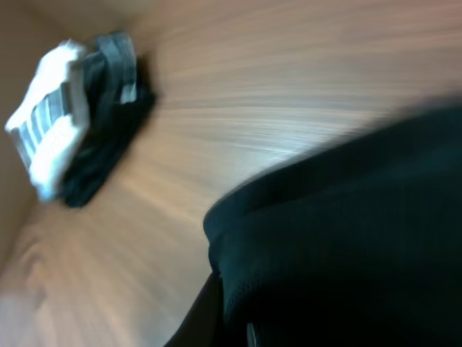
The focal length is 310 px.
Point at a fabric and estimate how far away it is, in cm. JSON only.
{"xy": [47, 125], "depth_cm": 48.1}
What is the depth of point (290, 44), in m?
0.334
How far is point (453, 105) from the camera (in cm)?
20.2
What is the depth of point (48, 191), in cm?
53.9
